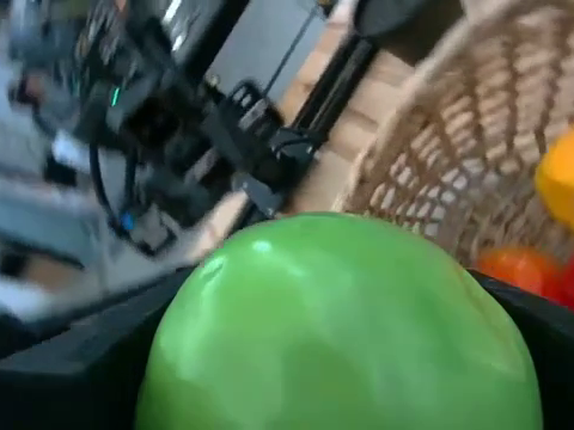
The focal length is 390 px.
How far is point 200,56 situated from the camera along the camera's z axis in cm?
78.8

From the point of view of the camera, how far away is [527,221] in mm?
308

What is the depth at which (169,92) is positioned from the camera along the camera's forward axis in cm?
33.8

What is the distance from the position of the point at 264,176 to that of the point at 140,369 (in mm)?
505

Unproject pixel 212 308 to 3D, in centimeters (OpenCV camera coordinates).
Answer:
(-1.3, 1.6, 6.7)

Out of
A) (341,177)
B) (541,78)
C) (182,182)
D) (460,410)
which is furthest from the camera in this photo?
(341,177)

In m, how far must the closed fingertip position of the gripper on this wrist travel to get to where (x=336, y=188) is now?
0.420

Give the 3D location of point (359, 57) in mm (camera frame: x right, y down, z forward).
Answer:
(105, -228, 559)

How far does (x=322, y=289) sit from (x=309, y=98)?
1.959ft

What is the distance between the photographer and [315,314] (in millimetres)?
62

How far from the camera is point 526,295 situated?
3.39 inches

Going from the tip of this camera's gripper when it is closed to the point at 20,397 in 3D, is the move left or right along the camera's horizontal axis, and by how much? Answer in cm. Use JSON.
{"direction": "left", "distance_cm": 4.5}

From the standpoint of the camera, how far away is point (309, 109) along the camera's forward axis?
614mm

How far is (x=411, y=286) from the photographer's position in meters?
0.066

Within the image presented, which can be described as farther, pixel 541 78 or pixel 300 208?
pixel 300 208

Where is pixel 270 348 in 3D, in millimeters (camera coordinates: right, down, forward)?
(-2, 21, 61)

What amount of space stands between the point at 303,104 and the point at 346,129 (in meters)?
0.120

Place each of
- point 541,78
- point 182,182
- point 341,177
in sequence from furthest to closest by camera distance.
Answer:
point 341,177 → point 182,182 → point 541,78

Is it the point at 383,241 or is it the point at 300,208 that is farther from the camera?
the point at 300,208

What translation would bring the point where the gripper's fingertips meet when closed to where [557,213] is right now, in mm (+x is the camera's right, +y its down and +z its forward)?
(181, -20, 163)

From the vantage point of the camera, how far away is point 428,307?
65mm

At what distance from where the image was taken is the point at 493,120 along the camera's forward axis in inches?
11.02

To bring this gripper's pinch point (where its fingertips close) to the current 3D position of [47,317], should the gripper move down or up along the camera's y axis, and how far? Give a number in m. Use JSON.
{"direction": "down", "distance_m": 0.130}

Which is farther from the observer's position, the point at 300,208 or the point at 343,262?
the point at 300,208

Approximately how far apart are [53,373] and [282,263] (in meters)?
0.037

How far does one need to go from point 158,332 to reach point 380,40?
430mm
